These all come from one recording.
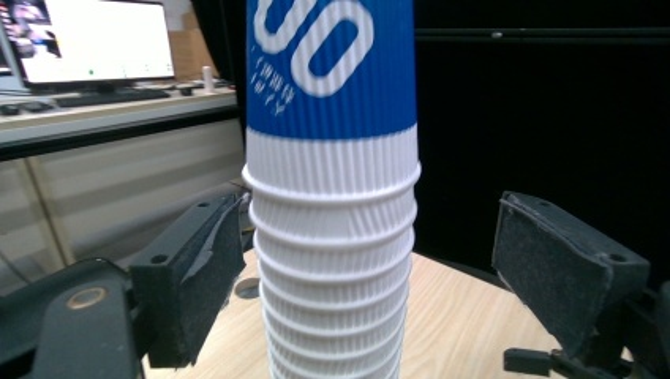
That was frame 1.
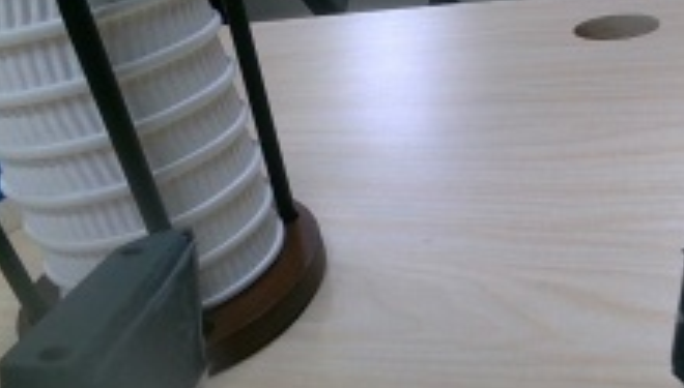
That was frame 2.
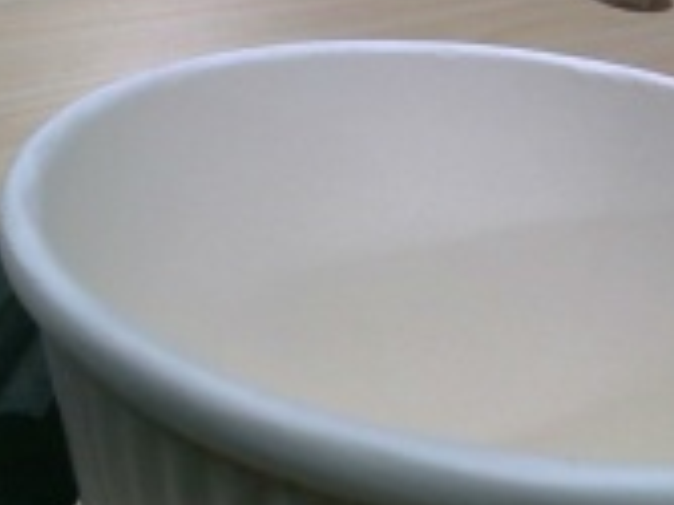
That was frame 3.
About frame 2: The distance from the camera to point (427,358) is 19 cm.
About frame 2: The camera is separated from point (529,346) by 18 cm.
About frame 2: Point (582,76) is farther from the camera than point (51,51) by 18 cm.
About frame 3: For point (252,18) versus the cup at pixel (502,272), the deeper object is point (252,18).
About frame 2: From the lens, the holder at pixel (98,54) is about 16 cm away.
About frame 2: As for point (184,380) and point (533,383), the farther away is point (533,383).
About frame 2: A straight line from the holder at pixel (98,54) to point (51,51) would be 2 cm long.
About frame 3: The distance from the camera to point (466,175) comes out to 9 cm.
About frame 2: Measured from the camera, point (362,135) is 34 cm away.
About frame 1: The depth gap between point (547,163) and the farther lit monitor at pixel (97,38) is 43 cm.
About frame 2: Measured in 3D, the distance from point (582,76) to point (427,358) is 22 cm.
